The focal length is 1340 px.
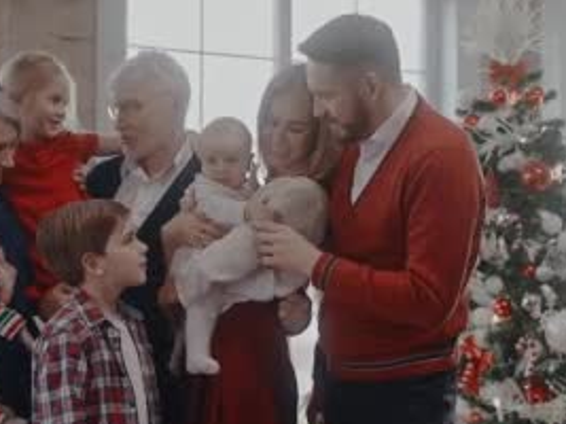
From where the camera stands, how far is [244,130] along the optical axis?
244cm

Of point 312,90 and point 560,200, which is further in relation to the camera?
point 560,200

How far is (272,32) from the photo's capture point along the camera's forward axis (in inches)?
226

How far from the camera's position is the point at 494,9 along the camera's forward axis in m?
4.53

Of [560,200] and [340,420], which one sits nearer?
[340,420]

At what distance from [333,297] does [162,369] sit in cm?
40

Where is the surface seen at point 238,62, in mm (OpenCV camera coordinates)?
(-187, -627, 5623)

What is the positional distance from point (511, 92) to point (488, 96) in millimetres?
85

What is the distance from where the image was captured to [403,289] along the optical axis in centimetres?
219

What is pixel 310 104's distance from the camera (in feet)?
7.86

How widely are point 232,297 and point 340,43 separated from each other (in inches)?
19.0

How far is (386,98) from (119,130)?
20.2 inches

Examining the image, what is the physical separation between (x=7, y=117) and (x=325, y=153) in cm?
58

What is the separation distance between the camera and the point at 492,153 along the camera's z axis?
4.51 m

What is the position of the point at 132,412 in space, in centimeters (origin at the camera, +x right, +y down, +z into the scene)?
(-26, 34, 227)

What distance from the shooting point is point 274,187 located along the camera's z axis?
2352 mm

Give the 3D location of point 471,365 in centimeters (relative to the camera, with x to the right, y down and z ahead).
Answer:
(62, 51, 446)

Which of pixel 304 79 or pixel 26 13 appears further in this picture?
pixel 26 13

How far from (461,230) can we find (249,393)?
47 centimetres

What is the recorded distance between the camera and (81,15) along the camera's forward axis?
16.2 feet

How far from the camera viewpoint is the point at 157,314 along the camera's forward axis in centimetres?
248
